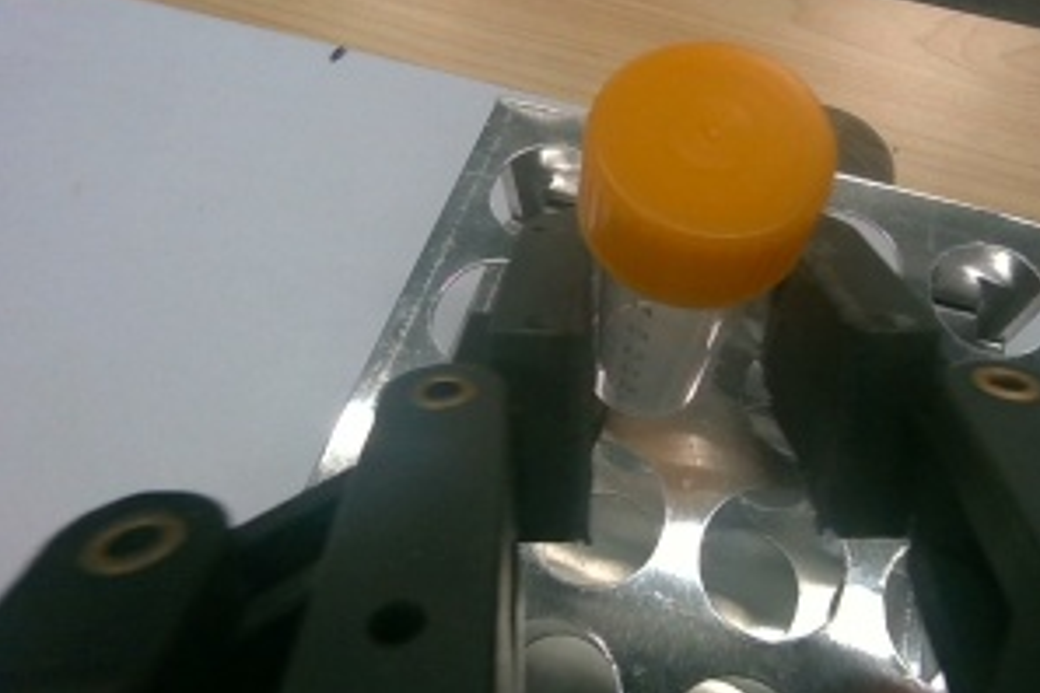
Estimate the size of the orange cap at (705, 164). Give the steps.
True size ~ 2.0 cm
Edges: (660, 300), (743, 51)
Apparent size = sqrt((743 - 660)**2 + (300 - 51)**2) = 262 px
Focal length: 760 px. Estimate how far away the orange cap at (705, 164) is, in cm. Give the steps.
Distance from the camera = focal length * true size / apparent size = 760 * 2.0 / 262 = 5.8 cm
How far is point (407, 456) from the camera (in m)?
0.062
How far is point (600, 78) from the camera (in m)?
0.261
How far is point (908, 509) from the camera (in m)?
0.078
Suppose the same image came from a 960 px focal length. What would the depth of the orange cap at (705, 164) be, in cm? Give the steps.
Distance from the camera = focal length * true size / apparent size = 960 * 2.0 / 262 = 7.3 cm
